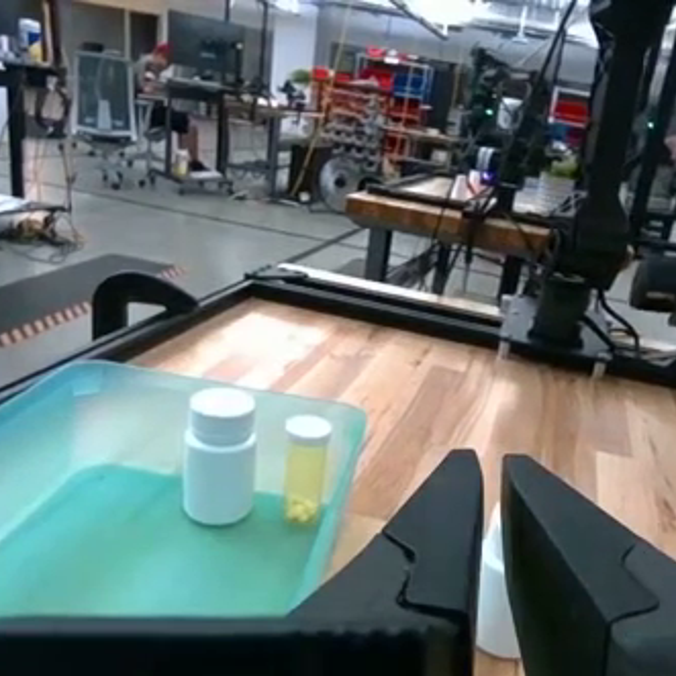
* **the small yellowish bottle located at 305,427 approach depth from the jaw tips:** 25.1 cm
* **the white-capped bottle located at 219,442 camera range:** 36.5 cm
